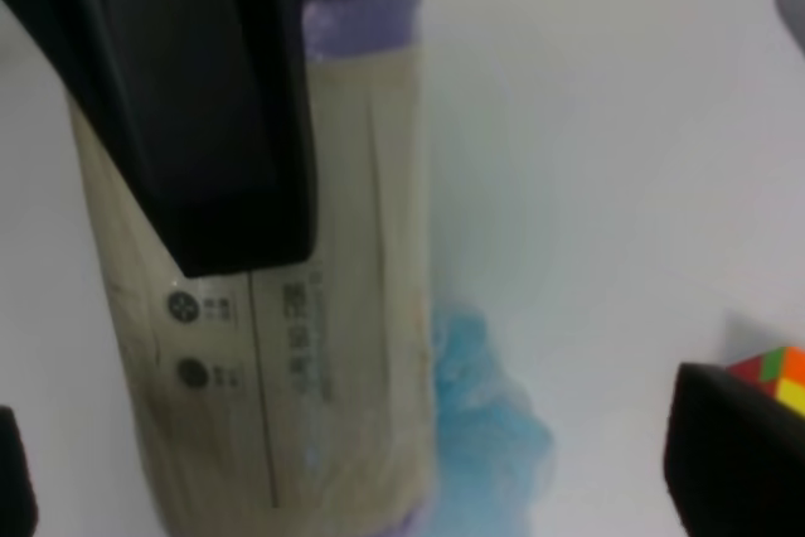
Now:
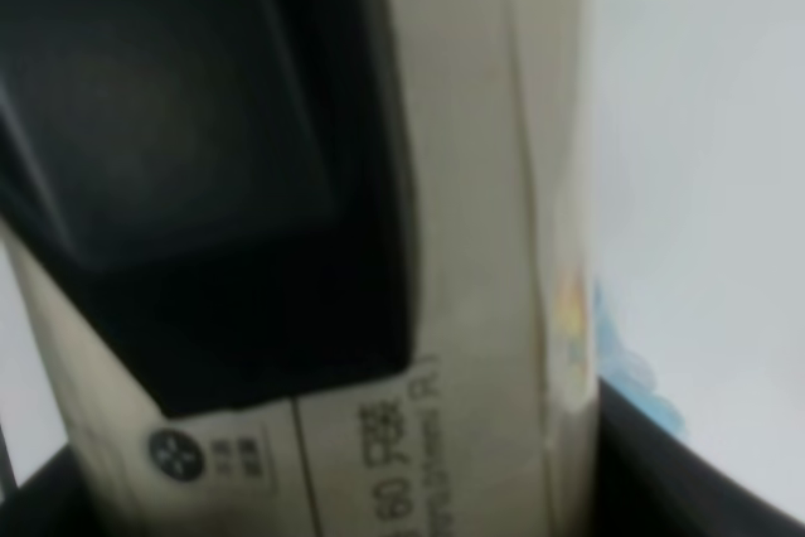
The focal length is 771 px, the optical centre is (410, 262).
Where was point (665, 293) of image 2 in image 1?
[548, 343]
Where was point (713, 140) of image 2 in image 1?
[591, 215]
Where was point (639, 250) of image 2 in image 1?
[526, 305]
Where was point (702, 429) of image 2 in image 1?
[575, 463]
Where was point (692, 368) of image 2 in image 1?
[568, 409]
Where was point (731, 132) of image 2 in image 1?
[605, 210]
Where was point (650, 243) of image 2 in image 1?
[536, 300]
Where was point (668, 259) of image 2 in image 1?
[551, 314]
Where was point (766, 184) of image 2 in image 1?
[634, 255]
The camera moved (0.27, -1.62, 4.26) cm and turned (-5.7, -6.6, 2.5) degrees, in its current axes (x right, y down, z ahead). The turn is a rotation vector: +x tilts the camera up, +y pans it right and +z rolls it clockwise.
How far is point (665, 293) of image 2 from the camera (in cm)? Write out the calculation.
Match in image 1: (548, 343)
Lens distortion: small
With the camera's turn undone = (548, 343) rotated by (5.7, 6.6, -2.5) degrees = (643, 259)
Parallax in y = 259 − 293 = -34 px
Pixels from centre = 259 − 262 = -3 px
Depth = (focal length × move down − pixels from centre × move ahead) / parallax = (771 × (-1.62) − (-3) × 4.26) / (-34) = (-1249.02 − (-12.78)) / (-34) = -1236.24 / (-34) = 36.4 cm
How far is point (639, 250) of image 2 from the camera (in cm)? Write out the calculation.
Match in image 1: (526, 305)
Lens distortion: small
With the camera's turn undone = (526, 305) rotated by (5.7, 6.6, -2.5) degrees = (619, 221)
Parallax in y = 221 − 250 = -29 px
Pixels from centre = 221 − 262 = -41 px
Depth = (focal length × move down − pixels from centre × move ahead) / parallax = (771 × (-1.62) − (-41) × 4.26) / (-29) = (-1249.02 − (-174.66)) / (-29) = -1074.36 / (-29) = 37.0 cm
